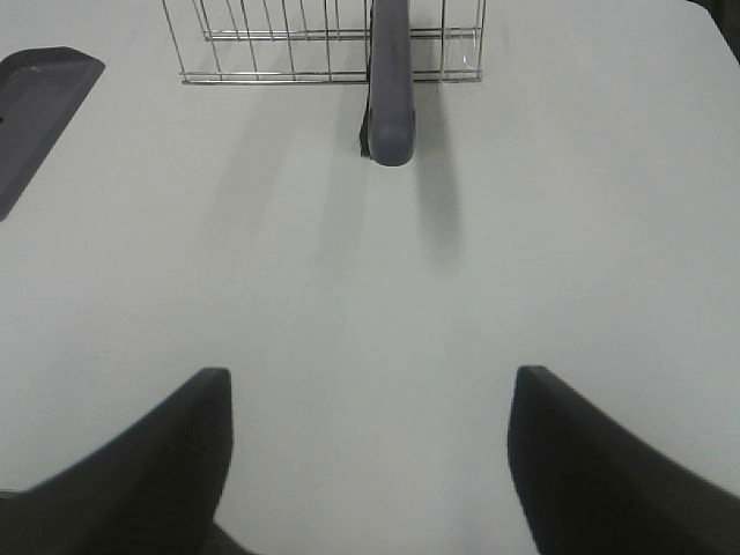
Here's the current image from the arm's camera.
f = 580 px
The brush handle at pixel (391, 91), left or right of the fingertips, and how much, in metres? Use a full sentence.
The off-center distance of the brush handle at pixel (391, 91) from the gripper centerline is 0.018 metres to the right.
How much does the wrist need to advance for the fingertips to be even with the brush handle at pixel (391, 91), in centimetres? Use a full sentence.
The fingertips would draw level with the brush handle at pixel (391, 91) after a forward move of 26.2 centimetres.
